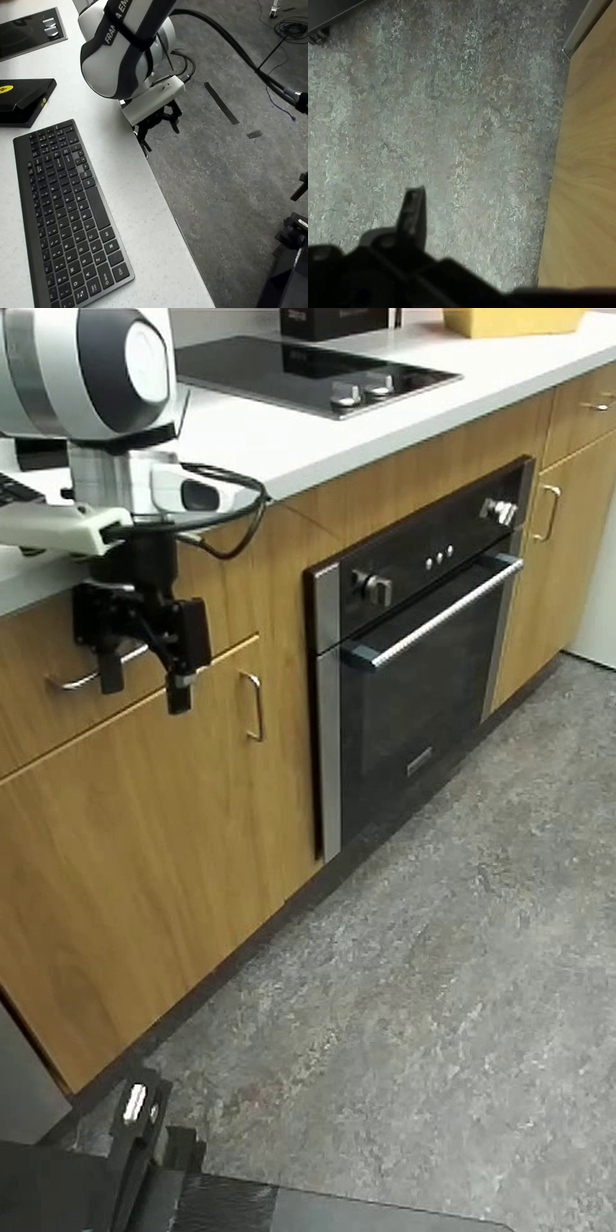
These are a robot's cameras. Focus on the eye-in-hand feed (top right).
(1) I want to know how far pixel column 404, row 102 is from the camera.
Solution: around 0.937 m
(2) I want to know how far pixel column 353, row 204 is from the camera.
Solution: around 0.957 m
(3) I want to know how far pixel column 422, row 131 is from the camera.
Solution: around 0.932 m
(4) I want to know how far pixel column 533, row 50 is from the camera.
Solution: around 0.893 m
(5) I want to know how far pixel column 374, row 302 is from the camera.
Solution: around 0.115 m
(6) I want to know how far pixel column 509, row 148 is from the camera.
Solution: around 0.905 m
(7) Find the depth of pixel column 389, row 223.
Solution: around 0.946 m
